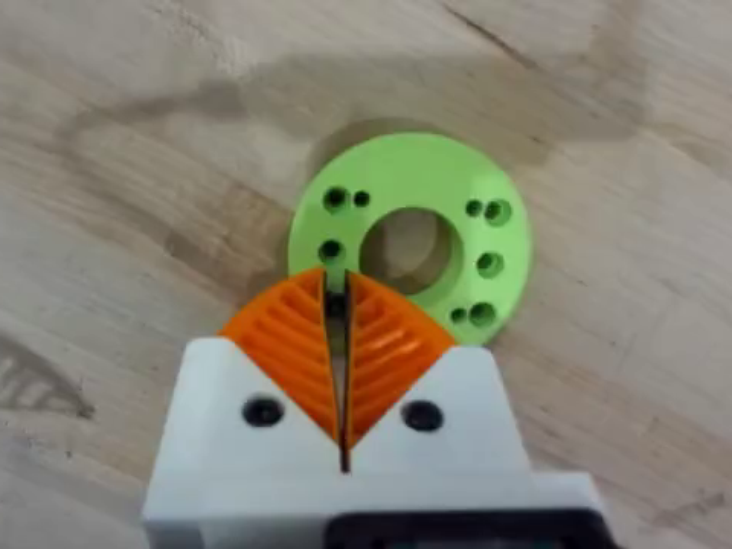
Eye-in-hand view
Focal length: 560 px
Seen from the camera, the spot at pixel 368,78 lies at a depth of 20.7 cm.
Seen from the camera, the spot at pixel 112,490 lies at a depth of 23.8 cm.
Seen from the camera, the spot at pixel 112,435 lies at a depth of 23.1 cm.
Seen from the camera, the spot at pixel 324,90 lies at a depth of 20.7 cm.
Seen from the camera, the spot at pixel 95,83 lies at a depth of 19.7 cm.
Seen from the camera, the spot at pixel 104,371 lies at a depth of 22.4 cm.
